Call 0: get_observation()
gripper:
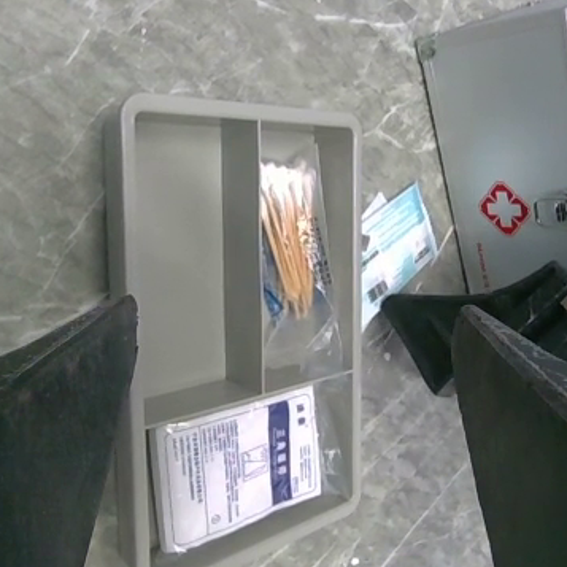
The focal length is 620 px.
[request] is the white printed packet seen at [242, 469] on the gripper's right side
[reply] No
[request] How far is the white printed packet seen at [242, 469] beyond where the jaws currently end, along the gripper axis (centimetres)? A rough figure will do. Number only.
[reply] 3
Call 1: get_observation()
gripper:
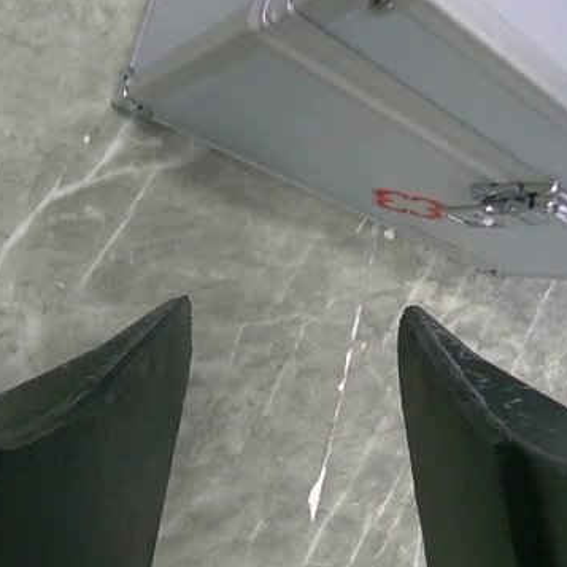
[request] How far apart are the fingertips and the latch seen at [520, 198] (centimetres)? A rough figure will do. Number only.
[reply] 11
